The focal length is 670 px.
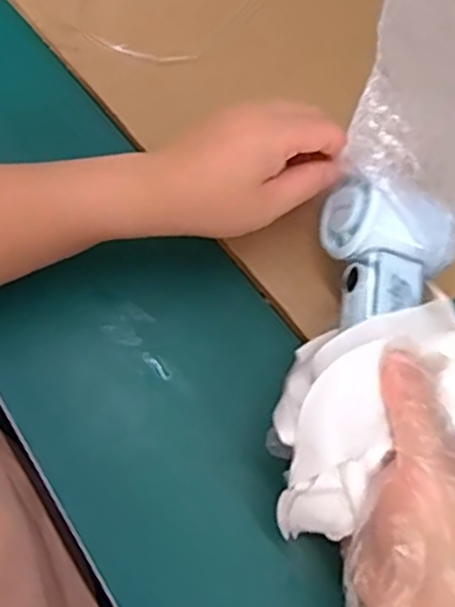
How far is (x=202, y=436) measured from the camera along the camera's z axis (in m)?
0.431

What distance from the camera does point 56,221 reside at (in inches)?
15.25

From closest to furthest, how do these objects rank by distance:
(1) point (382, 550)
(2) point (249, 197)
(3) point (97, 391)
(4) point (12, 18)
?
(1) point (382, 550)
(2) point (249, 197)
(3) point (97, 391)
(4) point (12, 18)

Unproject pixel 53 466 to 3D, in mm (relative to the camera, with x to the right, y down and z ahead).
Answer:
(-105, 92, 422)

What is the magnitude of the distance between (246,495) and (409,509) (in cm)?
11.2

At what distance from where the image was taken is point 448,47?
44.1cm

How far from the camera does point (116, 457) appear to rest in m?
0.426

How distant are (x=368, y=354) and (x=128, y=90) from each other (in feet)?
0.845

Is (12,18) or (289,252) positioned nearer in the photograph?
(289,252)

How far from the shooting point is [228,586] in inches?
16.22

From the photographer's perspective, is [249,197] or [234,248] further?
[234,248]

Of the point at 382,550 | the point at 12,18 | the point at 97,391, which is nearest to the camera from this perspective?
the point at 382,550

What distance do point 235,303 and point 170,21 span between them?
0.254 m

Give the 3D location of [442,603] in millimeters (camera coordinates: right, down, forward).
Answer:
(85, 117, 331)

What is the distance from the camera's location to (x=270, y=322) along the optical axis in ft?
1.494

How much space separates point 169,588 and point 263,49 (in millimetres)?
368

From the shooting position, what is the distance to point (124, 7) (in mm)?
524

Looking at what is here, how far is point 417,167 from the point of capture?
15.05 inches

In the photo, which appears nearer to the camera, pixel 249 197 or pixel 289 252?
pixel 249 197

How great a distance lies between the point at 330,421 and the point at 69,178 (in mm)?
193

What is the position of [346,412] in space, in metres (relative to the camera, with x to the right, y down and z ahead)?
(0.055, 0.047, 0.356)

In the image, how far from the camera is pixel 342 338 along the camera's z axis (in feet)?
1.216

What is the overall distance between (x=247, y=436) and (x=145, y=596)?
0.100 meters
